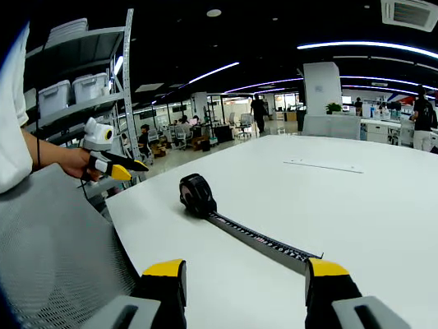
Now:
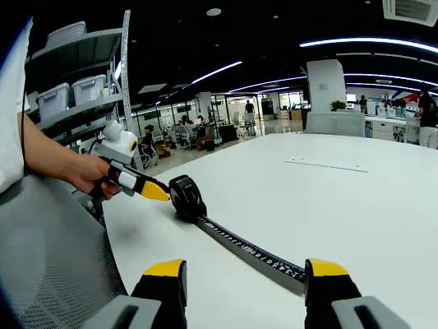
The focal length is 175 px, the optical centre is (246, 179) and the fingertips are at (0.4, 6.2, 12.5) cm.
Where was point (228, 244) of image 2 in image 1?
[240, 236]
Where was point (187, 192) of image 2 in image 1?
[200, 189]
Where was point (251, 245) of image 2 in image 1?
[262, 236]
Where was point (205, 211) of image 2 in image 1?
[215, 207]
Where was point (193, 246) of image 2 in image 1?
[206, 239]
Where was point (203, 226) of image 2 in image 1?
[215, 221]
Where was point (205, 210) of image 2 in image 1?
[215, 206]
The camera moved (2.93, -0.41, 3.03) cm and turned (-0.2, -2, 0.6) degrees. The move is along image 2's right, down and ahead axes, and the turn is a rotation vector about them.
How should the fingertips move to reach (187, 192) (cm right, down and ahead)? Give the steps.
Same point in image 1: (200, 189)
Lens distortion: small
Without the rotation = (200, 189) rotated by (0.2, 2, -0.6) degrees = (207, 189)
Shift in x = 207 − 187 = 20 px
Pixels from centre = 207 − 246 = -39 px
Depth = (focal length × move right − pixels from centre × move ahead) ÷ shift = (175 × 2.93 − (-39) × 3.03) ÷ 20 = (512.75 − (-118.17)) ÷ 20 = 630.92 ÷ 20 = 31.5 cm
Right of the camera ≈ -11.2 cm
Down from the camera ≈ 2.3 cm
From the fingertips = (right, down, depth) − fingertips = (-11.2, 2.3, 31.5) − (0.4, 6.2, 12.5) = (-11.6, -3.9, 19.0) cm
Between the fingers? no
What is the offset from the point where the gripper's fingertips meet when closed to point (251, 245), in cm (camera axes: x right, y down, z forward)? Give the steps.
Same point in image 1: (262, 236)
Lens distortion: small
Without the rotation = (262, 236) rotated by (0.2, 2, -0.6) degrees = (269, 235)
Shift in x = 269 − 251 = 18 px
Pixels from centre = 269 − 246 = 23 px
Depth = (focal length × move right − pixels from centre × move ahead) ÷ shift = (175 × 2.93 − 23 × 3.03) ÷ 18 = (512.75 − 69.69) ÷ 18 = 443.06 ÷ 18 = 24.6 cm
Right of the camera ≈ 0.6 cm
Down from the camera ≈ 9.8 cm
From the fingertips = (right, down, depth) − fingertips = (0.6, 9.8, 24.6) − (0.4, 6.2, 12.5) = (0.2, 3.6, 12.1) cm
Between the fingers? no
